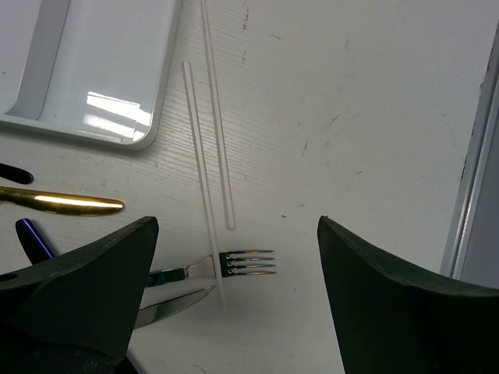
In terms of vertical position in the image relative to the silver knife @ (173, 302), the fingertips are further up.
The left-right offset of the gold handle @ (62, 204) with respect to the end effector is 6.0 inches left.
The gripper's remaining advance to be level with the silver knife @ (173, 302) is 0.5 inches.
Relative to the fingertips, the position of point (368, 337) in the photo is lower.
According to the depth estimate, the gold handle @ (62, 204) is 10.0 inches from the camera.
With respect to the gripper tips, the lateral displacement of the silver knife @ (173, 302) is 2.5 inches left.
